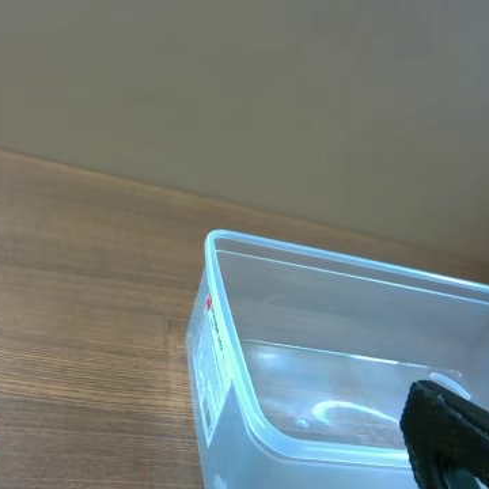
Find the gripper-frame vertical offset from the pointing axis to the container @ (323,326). The up/down offset of the container @ (323,326) from the tool axis, in the gripper's own frame, is 16.4 cm down.
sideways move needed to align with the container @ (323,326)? 11.0 cm to the right to line up with the container @ (323,326).
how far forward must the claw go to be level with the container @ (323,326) Close to 24.9 cm.
